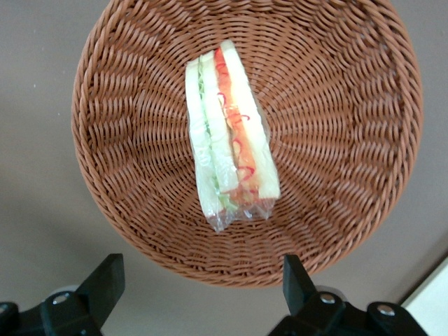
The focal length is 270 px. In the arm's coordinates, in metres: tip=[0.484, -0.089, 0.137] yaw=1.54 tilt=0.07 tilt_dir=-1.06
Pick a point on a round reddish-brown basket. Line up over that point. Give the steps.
Round reddish-brown basket: pixel (330, 64)
Going straight down, the gripper lands at: (221, 194)
Offset right in the picture ≈ 0.103 m
Offset up in the picture ≈ 0.130 m
Picture right, in the arm's axes = (cos(yaw), sin(yaw)) = (cos(1.54), sin(1.54)) = (0.031, 1.000)
Picture up, in the arm's axes = (-sin(yaw), cos(yaw)) = (-1.000, 0.031)
Move = offset right · picture right + offset up · picture up = 0.103 · (0.031, 1.000) + 0.130 · (-1.000, 0.031) = (-0.127, 0.107) m
Goal = tip + move = (0.484, -0.089) + (-0.127, 0.107) = (0.357, 0.018) m
Length of the move = √((-0.127)² + 0.107²) = 0.166 m
Already lined up (within 0.02 m)? 0.166 ≥ 0.02, so no
